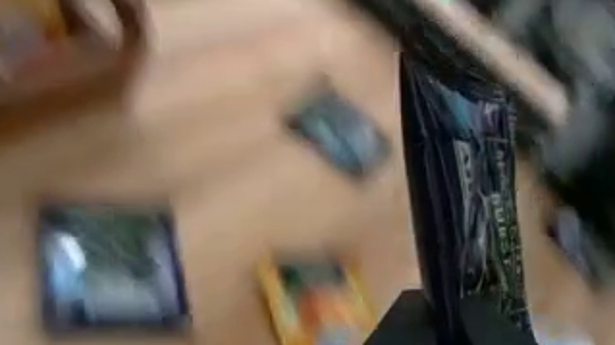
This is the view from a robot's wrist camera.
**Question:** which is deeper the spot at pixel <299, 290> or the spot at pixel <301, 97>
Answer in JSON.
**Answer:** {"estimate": "spot at pixel <301, 97>"}

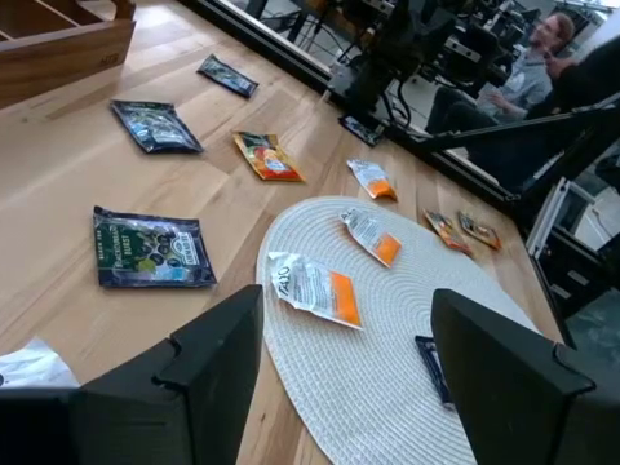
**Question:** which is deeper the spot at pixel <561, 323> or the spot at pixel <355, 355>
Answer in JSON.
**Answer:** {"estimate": "spot at pixel <561, 323>"}

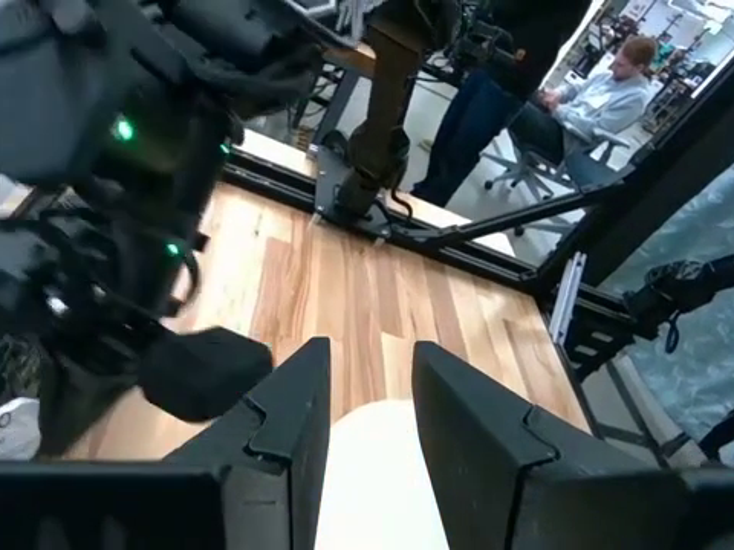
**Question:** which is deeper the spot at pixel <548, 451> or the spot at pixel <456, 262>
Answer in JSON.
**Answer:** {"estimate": "spot at pixel <456, 262>"}

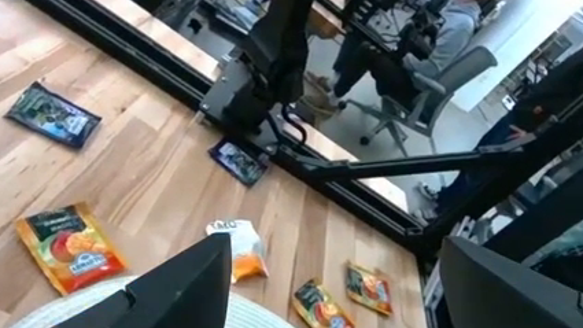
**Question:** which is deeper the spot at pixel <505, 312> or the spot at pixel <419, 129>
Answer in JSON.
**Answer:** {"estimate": "spot at pixel <419, 129>"}

